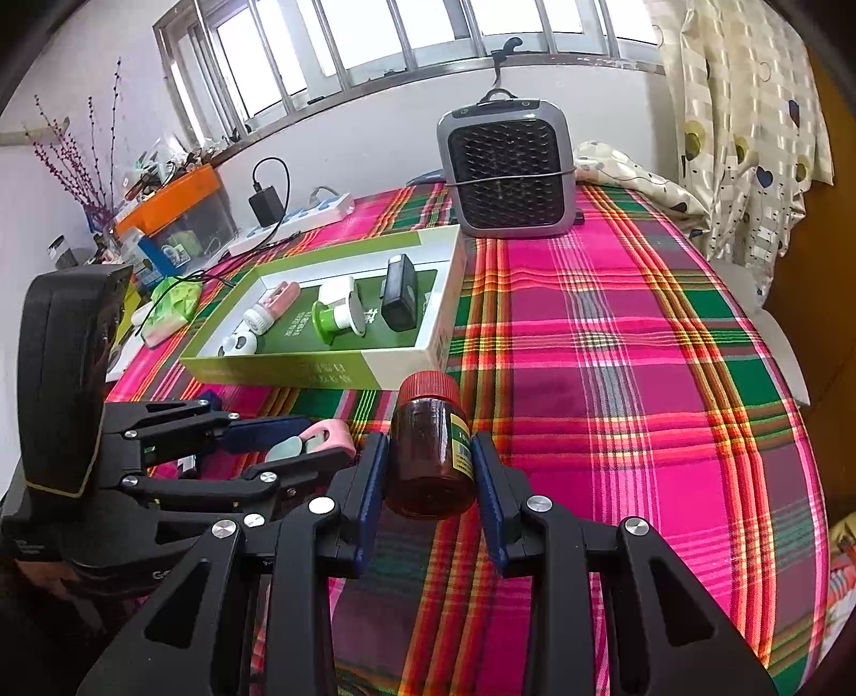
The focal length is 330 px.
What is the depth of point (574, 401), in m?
0.160
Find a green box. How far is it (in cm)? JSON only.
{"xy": [292, 356], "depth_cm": 19.2}
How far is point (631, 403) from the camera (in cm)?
14.8
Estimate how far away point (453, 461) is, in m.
0.103
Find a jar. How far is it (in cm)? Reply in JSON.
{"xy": [429, 469], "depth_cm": 9.9}
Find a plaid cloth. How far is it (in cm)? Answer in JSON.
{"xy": [616, 375], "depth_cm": 16.2}
